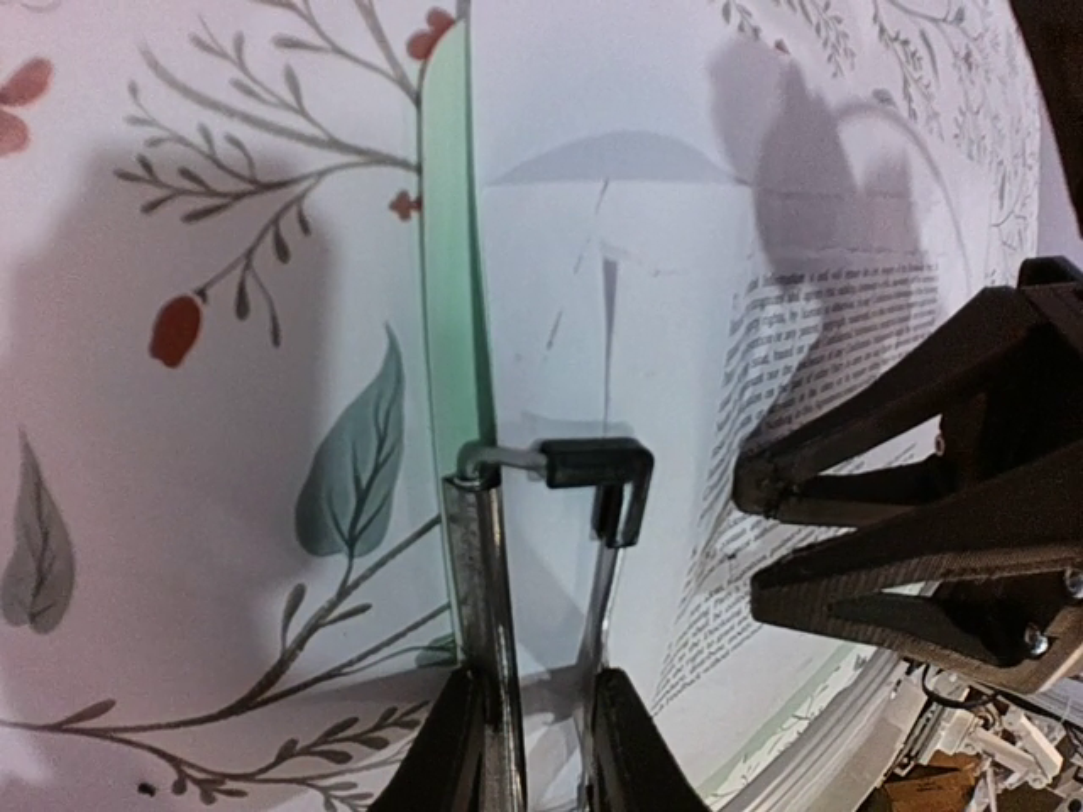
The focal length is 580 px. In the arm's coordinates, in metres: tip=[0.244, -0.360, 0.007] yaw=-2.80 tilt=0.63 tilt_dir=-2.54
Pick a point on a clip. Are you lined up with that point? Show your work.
Clip: at (593, 466)
Going straight down, the gripper lands at: (527, 684)
Error right in the picture ≈ 0.004 m
Error up in the picture ≈ 0.046 m
Picture right, in the arm's axes = (cos(yaw), sin(yaw)) = (cos(-2.80), sin(-2.80)) = (-0.942, -0.335)
Picture up, in the arm's axes = (-sin(yaw), cos(yaw)) = (0.335, -0.942)
Move = error right × picture right + error up × picture up = 0.004 × (-0.942, -0.335) + 0.046 × (0.335, -0.942) = (0.012, -0.045) m
Goal = tip + move = (0.244, -0.360) + (0.012, -0.045) = (0.256, -0.405) m
Distance to move = √(0.012² + (-0.045)²) = 0.047 m
Lined up (within 0.02 m)? 0.047 ≥ 0.02, so no
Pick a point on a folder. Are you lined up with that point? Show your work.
Folder: at (449, 254)
Going straight down, the gripper lands at: (527, 684)
Error right in the picture ≈ -0.009 m
Error up in the picture ≈ 0.074 m
Picture right, in the arm's axes = (cos(yaw), sin(yaw)) = (cos(-2.80), sin(-2.80)) = (-0.942, -0.335)
Picture up, in the arm's axes = (-sin(yaw), cos(yaw)) = (0.335, -0.942)
Move = error right × picture right + error up × picture up = -0.009 × (-0.942, -0.335) + 0.074 × (0.335, -0.942) = (0.033, -0.067) m
Goal = tip + move = (0.244, -0.360) + (0.033, -0.067) = (0.277, -0.427) m
Distance to move = √(0.033² + (-0.067)²) = 0.075 m
Lined up (within 0.02 m)? 0.075 ≥ 0.02, so no
